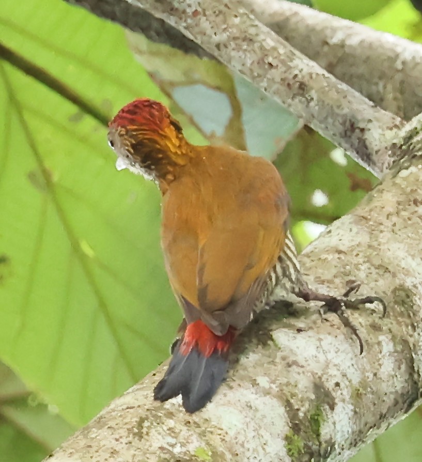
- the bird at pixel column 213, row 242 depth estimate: 17 in
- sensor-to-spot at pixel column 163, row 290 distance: 25 in
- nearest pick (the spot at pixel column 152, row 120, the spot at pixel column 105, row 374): the spot at pixel column 152, row 120
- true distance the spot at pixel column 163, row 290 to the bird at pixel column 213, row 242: 8 in
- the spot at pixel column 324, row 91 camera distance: 21 in
